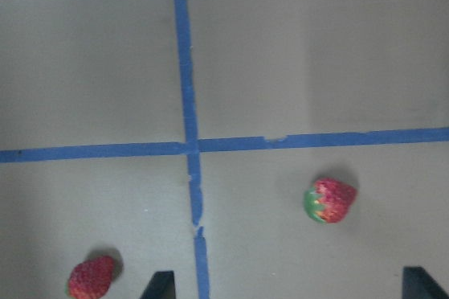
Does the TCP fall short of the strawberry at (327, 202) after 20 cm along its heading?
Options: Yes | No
No
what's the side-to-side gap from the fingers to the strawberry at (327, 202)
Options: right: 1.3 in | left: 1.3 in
right: 1.3 in
